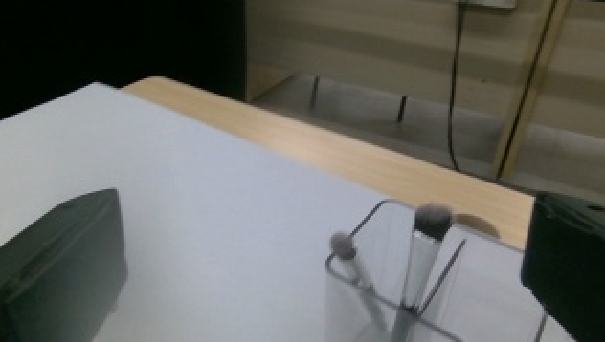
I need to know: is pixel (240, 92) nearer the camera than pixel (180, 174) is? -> no
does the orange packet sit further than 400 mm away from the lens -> can't see any orange packet
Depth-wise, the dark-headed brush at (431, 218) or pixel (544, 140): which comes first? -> the dark-headed brush at (431, 218)
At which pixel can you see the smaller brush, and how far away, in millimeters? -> (343, 243), 192 mm
